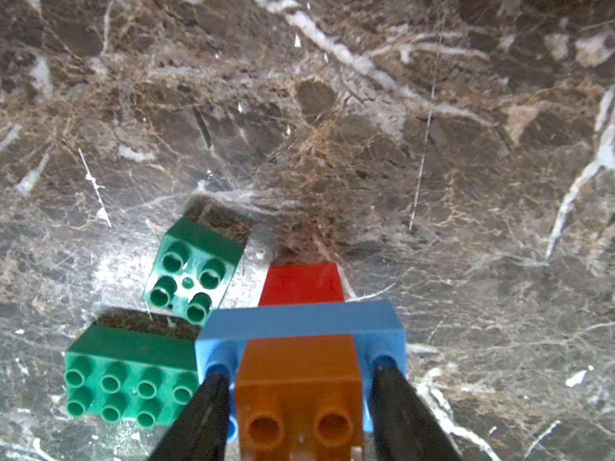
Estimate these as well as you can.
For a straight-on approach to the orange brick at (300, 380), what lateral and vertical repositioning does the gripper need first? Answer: 0.1 cm left, then 1.1 cm up.
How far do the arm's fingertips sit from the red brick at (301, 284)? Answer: About 5.1 cm.
